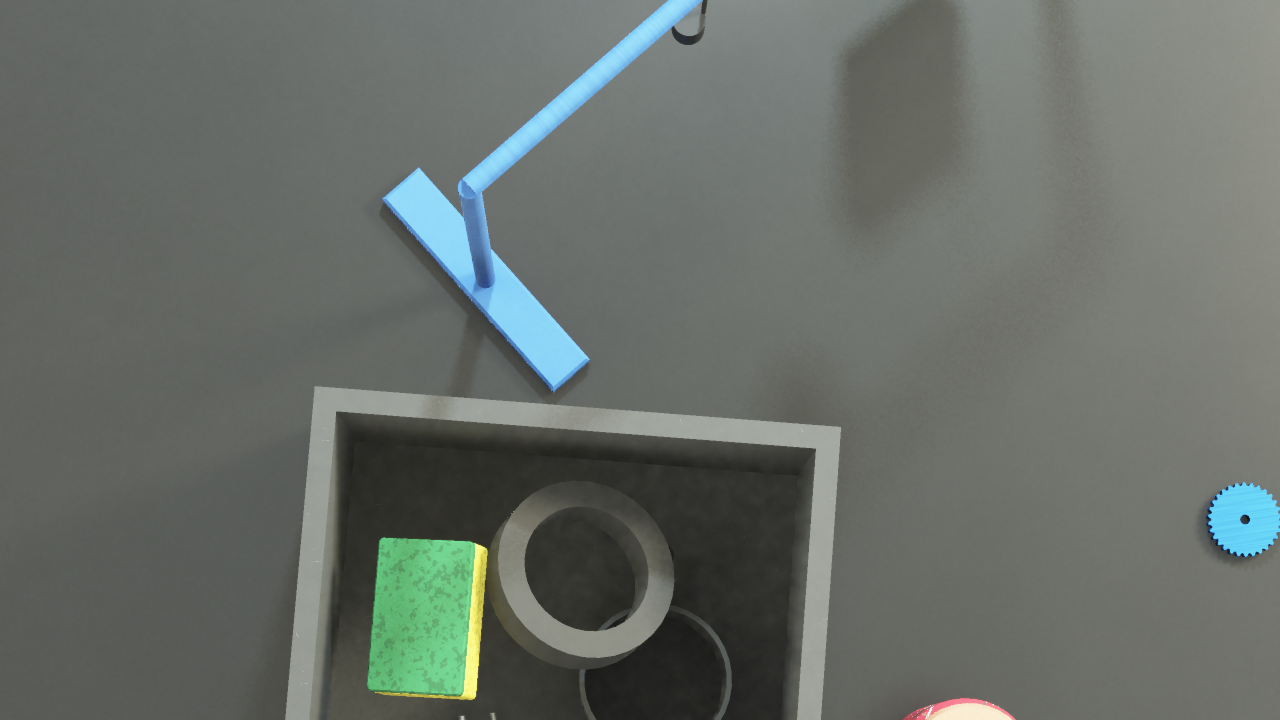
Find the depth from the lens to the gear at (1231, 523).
7.0 feet

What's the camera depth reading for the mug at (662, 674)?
6.9 feet

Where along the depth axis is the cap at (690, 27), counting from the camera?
6.3 feet

